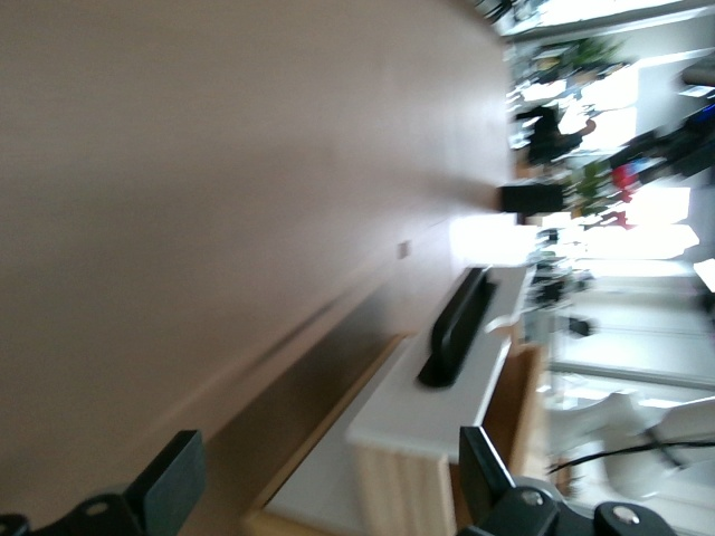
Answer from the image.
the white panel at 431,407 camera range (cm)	29.4
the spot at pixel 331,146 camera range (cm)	46.9
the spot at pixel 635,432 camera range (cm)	94.4
